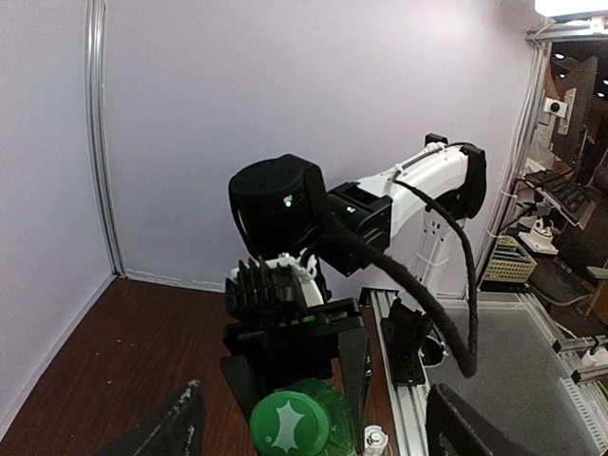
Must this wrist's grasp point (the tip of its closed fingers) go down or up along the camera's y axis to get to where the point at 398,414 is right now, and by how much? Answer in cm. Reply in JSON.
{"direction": "down", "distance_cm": 27.1}

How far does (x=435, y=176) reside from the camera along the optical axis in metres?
0.368

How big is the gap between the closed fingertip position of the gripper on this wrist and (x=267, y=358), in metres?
0.126

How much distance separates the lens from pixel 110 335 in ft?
1.938

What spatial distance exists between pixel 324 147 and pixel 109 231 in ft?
2.001

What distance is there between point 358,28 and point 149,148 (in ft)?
1.766

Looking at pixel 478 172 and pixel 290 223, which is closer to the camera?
pixel 290 223

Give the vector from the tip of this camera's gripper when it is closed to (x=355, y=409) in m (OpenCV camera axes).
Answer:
(0.025, 0.050, 0.078)

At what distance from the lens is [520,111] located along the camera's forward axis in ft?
1.965

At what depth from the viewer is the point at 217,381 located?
54.6 cm

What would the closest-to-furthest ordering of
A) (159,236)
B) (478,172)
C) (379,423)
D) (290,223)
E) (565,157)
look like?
1. (290,223)
2. (478,172)
3. (379,423)
4. (565,157)
5. (159,236)

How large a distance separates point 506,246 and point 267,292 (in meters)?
1.118

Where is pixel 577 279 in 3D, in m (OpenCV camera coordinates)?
(1.697, 0.270, 1.553)

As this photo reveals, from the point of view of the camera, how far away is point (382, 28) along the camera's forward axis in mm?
545

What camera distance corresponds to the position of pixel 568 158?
1.726ft

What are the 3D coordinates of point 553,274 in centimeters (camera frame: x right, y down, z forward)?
(149.3, 22.5, 158.7)

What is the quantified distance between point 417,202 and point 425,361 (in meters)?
0.431

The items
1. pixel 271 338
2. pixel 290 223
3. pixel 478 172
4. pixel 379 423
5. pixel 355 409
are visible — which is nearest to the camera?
pixel 355 409

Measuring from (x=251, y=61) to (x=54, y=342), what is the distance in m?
0.752

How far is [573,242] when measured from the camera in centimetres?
165.4

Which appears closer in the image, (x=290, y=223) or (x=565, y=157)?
(x=290, y=223)

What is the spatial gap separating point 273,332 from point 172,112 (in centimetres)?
61.9

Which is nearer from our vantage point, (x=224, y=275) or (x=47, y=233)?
(x=47, y=233)

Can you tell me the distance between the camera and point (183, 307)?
715 millimetres

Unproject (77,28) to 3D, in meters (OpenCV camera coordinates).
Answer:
(-0.528, -0.471, 0.476)

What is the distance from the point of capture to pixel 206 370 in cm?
56.2

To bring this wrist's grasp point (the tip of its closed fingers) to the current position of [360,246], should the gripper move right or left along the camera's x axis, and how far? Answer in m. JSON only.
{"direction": "right", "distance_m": 0.042}
